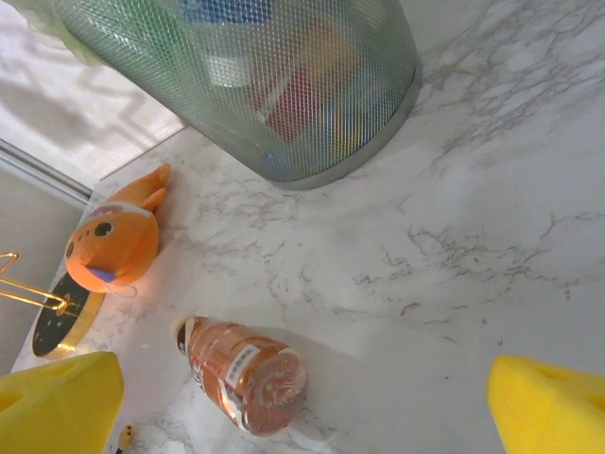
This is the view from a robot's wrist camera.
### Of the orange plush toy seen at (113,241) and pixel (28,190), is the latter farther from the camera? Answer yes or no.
yes

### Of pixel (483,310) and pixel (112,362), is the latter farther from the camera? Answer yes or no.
no

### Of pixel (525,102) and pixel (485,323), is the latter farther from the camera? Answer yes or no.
no

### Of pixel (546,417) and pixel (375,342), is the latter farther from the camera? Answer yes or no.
yes

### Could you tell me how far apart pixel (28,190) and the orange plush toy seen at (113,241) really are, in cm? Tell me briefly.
About 50.7 centimetres.

